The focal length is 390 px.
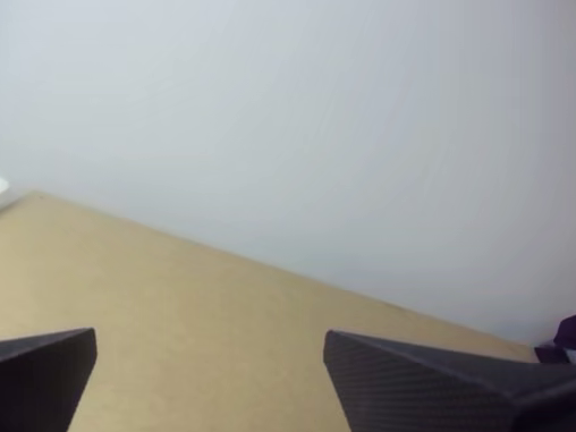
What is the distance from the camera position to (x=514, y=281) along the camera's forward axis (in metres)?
0.822

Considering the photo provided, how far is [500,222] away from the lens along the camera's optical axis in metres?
0.773

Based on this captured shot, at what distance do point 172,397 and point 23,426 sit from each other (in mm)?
219

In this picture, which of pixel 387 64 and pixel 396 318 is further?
pixel 387 64

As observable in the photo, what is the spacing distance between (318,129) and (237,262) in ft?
0.918

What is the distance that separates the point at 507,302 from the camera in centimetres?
83.5

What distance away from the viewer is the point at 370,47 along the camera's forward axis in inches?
25.49

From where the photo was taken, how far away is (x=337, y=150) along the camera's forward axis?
2.249ft

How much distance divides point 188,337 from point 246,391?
0.076m

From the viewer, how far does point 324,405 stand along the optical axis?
12.48 inches

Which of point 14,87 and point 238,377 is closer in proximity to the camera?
point 238,377

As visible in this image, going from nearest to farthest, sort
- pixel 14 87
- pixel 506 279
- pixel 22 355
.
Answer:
pixel 22 355 → pixel 14 87 → pixel 506 279

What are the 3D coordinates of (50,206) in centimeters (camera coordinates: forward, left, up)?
(46.5, 32.2, 1.6)

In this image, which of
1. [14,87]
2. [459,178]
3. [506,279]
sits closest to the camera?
[14,87]

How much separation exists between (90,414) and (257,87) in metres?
0.562

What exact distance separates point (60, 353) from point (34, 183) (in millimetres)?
692

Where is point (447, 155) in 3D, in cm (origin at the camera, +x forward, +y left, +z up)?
(71.7, -31.5, 11.8)

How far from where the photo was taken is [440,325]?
2.077 feet

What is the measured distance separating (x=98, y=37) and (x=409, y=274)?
0.742 meters

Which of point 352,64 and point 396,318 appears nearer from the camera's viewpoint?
point 396,318

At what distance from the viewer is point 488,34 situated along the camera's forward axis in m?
0.666

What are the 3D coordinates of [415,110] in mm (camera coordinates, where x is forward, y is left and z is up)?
(687, -243, 195)

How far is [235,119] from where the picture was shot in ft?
2.125
